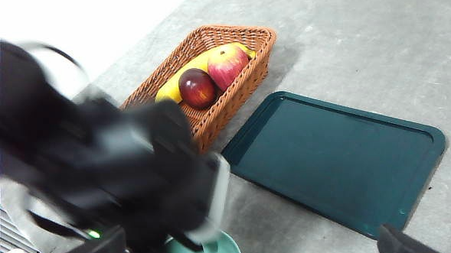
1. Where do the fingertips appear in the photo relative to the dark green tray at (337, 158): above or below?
Below
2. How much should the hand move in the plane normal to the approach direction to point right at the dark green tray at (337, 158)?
Right: 11.1 cm, down: 9.5 cm
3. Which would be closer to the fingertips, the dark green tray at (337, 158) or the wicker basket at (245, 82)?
The dark green tray
